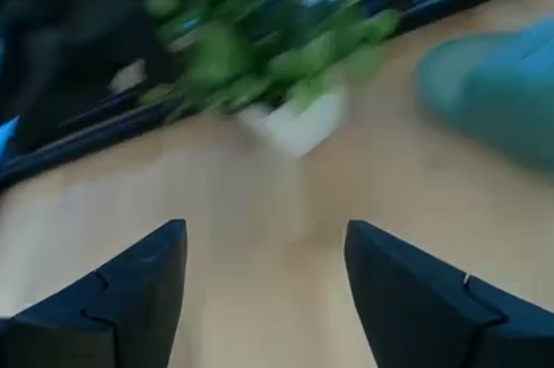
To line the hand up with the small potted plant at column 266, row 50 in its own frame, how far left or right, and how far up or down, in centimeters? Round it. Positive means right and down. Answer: (1, -3)
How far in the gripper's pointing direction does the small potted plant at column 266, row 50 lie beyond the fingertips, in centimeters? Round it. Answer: 19
